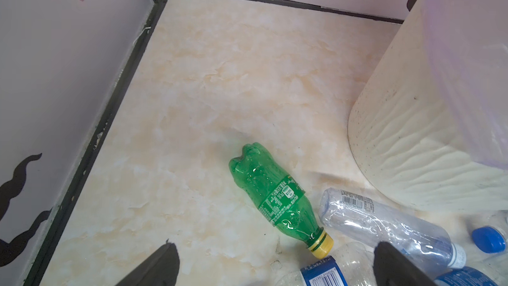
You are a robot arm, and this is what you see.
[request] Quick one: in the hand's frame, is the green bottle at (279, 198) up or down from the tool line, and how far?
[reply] 4 in down
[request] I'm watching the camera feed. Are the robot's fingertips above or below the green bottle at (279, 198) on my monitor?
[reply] below
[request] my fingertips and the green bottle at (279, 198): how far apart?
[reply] 6 in
